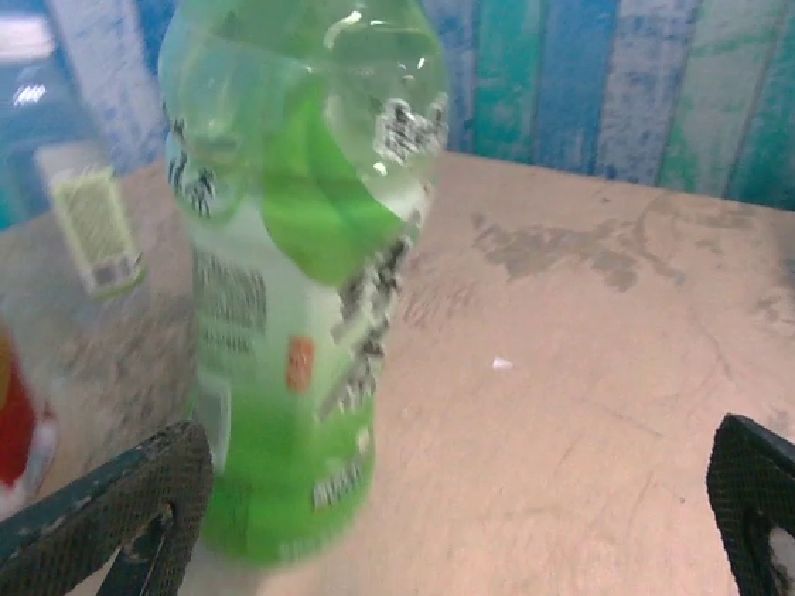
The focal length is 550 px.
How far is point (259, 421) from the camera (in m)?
0.157
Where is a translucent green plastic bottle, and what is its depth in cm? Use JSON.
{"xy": [303, 75], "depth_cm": 11.2}
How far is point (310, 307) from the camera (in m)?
0.137
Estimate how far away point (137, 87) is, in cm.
62.3
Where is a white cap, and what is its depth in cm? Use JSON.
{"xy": [26, 37], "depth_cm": 29.7}
